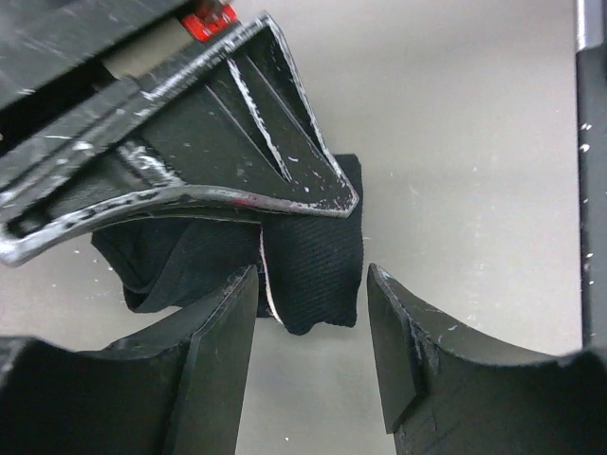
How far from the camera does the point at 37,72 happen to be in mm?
78

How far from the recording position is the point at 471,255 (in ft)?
0.580

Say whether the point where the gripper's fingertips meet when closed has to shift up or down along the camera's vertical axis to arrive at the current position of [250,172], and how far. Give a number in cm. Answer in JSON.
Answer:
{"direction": "up", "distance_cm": 3.8}

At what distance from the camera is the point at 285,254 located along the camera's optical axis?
145 mm

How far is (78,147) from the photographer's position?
81 millimetres

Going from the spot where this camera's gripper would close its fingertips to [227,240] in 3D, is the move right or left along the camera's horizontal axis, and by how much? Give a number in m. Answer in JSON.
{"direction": "left", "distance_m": 0.040}

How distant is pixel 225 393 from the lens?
0.097 m

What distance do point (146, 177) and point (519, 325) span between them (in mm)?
167

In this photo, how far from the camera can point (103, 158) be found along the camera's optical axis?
0.091 meters

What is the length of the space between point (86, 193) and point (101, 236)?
4.54 inches

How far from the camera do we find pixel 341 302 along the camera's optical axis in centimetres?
15.0

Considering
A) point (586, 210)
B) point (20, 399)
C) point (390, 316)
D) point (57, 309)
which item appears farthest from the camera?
point (57, 309)

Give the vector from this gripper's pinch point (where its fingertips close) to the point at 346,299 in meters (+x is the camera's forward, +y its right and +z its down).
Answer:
(0.002, 0.015, 0.010)

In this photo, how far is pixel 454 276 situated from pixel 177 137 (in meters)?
0.138

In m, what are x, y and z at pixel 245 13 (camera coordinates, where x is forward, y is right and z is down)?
(0.224, -0.039, -0.131)

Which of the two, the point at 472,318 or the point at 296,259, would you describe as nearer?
the point at 296,259

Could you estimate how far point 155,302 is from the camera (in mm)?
189

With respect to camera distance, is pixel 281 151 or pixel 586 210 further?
pixel 586 210

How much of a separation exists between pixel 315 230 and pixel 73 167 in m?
0.085

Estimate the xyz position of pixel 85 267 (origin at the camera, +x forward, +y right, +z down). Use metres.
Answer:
(0.223, -0.135, 0.024)

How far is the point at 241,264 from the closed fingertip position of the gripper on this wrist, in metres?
0.047

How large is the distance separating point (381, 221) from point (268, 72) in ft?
0.308

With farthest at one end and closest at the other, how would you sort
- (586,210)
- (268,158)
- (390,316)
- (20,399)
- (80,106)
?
1. (586,210)
2. (268,158)
3. (390,316)
4. (80,106)
5. (20,399)

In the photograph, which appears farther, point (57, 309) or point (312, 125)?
point (57, 309)

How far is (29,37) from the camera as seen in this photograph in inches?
3.04

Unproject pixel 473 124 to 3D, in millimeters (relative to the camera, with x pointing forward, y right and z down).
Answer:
(185, 83, -52)

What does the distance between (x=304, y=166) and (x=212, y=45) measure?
0.051 metres
